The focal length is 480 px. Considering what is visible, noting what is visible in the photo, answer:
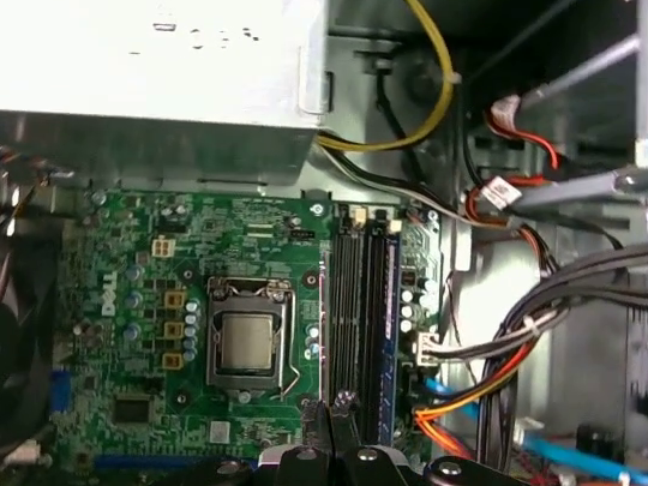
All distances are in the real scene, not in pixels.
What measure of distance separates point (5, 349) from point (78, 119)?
106 mm

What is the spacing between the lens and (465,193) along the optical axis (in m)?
0.311

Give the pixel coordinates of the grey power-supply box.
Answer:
(121, 39)

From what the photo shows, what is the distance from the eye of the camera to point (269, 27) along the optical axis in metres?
0.150

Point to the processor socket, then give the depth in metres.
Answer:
[246, 343], 0.282 metres

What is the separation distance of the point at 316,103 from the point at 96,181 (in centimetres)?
18.8

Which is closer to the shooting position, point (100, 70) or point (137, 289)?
point (100, 70)

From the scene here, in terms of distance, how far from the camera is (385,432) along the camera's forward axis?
0.282 m

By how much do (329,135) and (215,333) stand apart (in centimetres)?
13.5

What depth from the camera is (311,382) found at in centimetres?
29.3

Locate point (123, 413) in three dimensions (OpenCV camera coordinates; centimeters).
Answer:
(-12.0, 10.2, 27.8)

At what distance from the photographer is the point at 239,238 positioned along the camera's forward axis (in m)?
0.288

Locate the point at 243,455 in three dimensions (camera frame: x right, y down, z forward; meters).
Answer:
(-0.049, 0.129, 0.287)

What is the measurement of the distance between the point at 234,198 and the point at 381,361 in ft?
0.434

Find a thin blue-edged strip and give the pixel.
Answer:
(393,303)

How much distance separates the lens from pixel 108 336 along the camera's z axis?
0.915 ft

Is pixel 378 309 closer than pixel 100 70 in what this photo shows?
No

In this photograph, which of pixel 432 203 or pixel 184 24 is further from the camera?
pixel 432 203

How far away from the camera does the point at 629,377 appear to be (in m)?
0.338

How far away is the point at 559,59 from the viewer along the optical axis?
0.217m
